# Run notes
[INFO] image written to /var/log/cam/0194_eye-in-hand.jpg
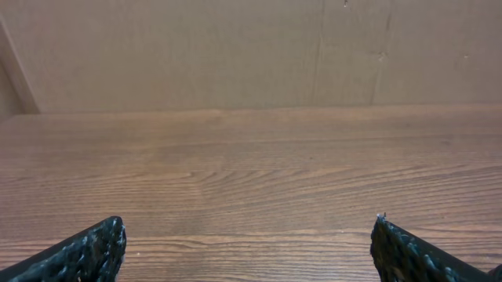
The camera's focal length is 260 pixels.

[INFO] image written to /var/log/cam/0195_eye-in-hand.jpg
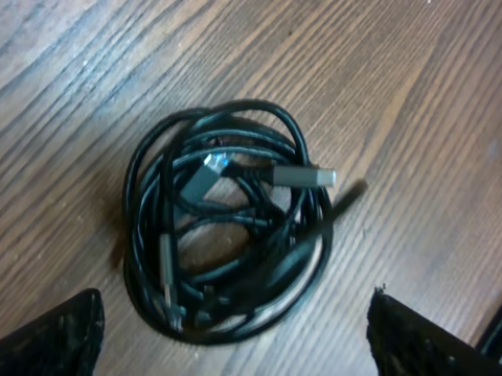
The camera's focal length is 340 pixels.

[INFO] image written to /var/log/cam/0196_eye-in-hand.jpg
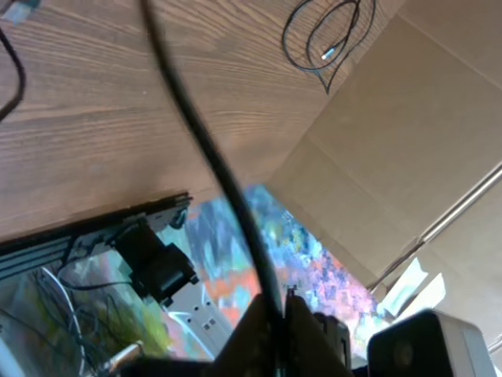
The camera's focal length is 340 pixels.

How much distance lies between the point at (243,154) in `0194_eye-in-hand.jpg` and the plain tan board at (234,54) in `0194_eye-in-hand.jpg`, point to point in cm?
It comes to 24.9 centimetres.
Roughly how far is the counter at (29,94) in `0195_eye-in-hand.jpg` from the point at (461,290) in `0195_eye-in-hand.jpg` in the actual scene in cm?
Around 31.5 centimetres, point to point.
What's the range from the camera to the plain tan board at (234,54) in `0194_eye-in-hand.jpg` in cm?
56.7 centimetres from the camera.
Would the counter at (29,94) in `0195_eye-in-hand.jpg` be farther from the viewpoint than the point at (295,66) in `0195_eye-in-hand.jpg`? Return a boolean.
False
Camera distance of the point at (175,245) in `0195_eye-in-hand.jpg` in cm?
Somewhere near 16.2 centimetres.
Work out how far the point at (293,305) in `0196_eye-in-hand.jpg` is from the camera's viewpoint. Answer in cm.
I'd estimate 8.2 centimetres.
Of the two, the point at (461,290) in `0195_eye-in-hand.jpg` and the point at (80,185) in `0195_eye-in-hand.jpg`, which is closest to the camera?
The point at (80,185) in `0195_eye-in-hand.jpg` is closer.
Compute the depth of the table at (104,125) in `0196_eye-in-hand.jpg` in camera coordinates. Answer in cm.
Maybe 41.0 centimetres.
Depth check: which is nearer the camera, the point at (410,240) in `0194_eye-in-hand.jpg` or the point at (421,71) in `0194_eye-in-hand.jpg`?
Going with the point at (410,240) in `0194_eye-in-hand.jpg`.
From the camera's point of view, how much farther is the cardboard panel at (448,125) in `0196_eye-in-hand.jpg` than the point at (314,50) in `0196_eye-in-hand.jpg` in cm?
My estimate is 13.4 centimetres.
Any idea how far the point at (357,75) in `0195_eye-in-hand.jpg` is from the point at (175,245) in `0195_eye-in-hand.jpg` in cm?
Estimated: 14.5 centimetres.
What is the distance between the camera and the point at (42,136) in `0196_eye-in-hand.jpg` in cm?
That's 36.3 centimetres.
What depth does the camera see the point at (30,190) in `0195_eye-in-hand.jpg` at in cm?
I'd say 15.0 centimetres.
